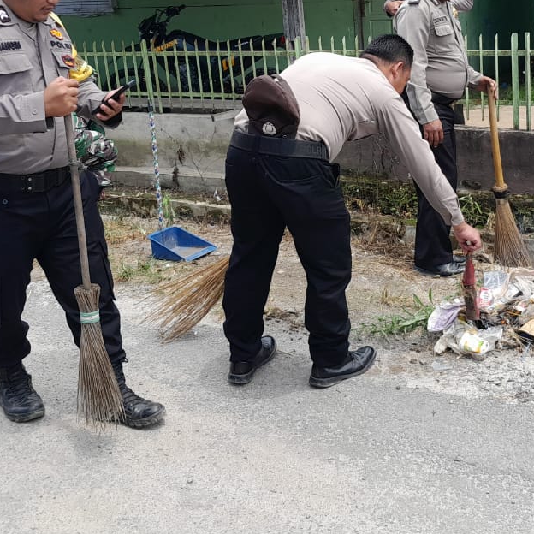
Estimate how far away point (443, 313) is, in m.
4.066
